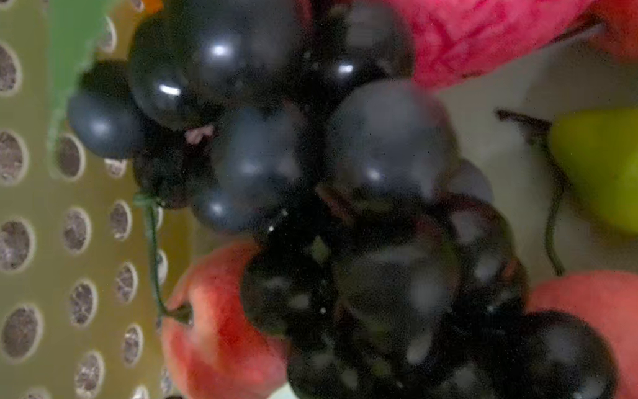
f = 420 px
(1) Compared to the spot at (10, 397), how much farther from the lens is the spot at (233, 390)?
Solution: roughly 3.3 centimeters
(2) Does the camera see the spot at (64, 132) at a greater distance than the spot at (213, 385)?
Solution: no
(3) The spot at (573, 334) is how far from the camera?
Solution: roughly 8.4 centimeters
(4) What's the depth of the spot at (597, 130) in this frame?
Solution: roughly 11.5 centimeters
